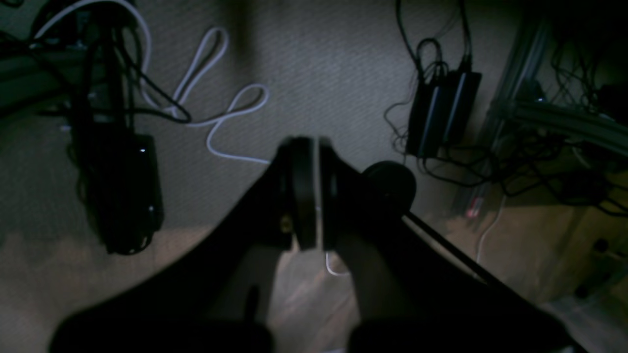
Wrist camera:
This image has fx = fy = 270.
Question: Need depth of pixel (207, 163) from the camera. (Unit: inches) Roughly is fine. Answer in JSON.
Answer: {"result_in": 20}

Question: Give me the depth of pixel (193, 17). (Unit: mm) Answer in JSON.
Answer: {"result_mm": 422}

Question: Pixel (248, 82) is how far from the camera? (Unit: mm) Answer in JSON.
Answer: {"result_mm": 487}

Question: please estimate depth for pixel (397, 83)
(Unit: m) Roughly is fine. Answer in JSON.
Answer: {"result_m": 0.59}

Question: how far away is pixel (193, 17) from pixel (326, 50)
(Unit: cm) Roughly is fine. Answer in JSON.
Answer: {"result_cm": 23}

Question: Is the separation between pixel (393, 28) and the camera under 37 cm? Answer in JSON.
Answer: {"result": false}

